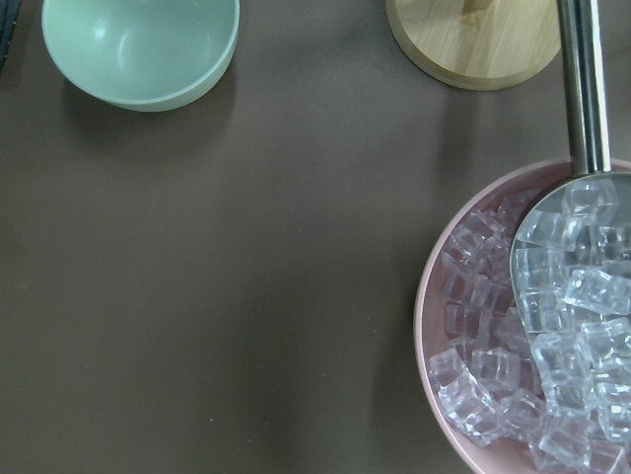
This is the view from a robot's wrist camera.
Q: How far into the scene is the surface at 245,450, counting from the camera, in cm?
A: 33.0
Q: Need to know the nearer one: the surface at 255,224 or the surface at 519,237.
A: surface at 519,237
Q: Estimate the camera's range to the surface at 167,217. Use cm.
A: 35.2
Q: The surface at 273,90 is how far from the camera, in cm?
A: 36.7
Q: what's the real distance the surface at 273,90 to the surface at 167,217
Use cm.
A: 13.2
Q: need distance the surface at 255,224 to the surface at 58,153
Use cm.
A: 16.5
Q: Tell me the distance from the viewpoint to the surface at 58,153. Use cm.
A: 35.7
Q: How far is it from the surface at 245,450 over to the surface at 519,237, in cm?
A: 23.9
